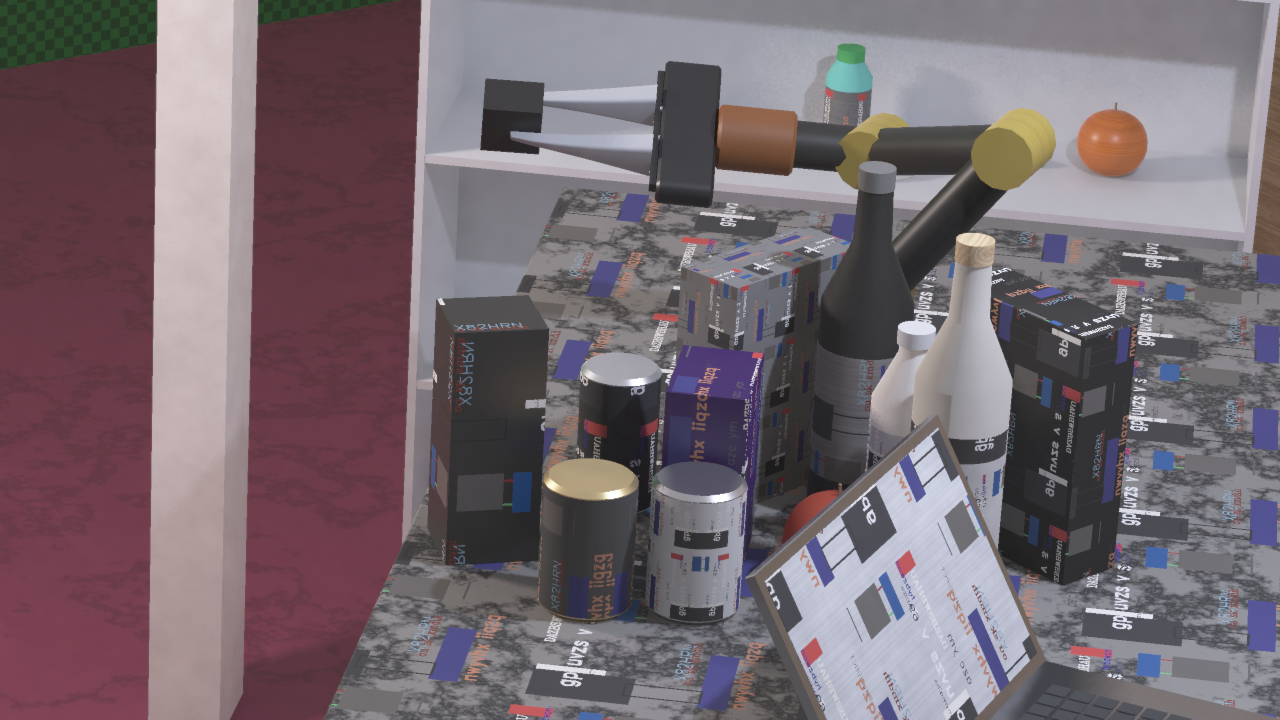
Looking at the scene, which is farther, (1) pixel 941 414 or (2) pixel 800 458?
(2) pixel 800 458

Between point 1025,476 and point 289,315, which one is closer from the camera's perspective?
point 1025,476

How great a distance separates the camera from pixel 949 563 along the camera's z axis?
3.386 m

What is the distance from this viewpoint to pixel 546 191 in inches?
196.43

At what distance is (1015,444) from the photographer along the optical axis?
142.90 inches

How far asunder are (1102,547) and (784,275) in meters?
0.338

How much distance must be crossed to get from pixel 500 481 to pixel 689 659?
231 mm

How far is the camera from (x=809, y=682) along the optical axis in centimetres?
317.1

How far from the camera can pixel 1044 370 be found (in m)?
3.586

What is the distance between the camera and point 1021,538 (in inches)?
143.61

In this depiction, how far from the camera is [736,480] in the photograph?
11.513ft

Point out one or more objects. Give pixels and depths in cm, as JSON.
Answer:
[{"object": "box", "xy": [1062, 426], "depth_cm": 358.4}]

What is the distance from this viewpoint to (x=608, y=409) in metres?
3.662

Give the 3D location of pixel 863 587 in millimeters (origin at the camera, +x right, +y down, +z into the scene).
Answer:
(161, 164, 3270)

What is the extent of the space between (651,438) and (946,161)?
34.8 centimetres

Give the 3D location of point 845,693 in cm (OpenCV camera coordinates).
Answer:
(14.5, 23.6, 320.6)

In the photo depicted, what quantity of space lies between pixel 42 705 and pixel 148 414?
0.872 m
